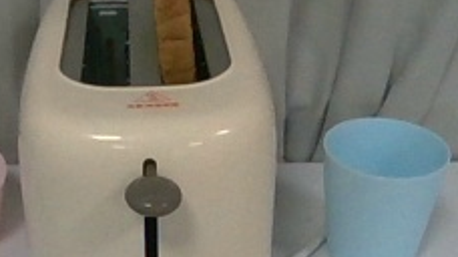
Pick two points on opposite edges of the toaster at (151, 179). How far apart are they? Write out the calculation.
Real size ~ 12.2 cm
Edges: (21, 179), (274, 179)
Size in the image = 274 - 21 = 253 px
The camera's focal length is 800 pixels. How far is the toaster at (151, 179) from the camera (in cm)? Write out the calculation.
Distance from the camera = focal length * real size / size in the image = 800 * 12.2 / 253 = 38.6 cm
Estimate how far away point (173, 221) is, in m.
0.372
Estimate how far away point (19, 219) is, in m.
0.565
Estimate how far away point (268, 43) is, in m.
0.538
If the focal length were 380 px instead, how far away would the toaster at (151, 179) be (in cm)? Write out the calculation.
Distance from the camera = focal length * real size / size in the image = 380 * 12.2 / 253 = 18.3 cm
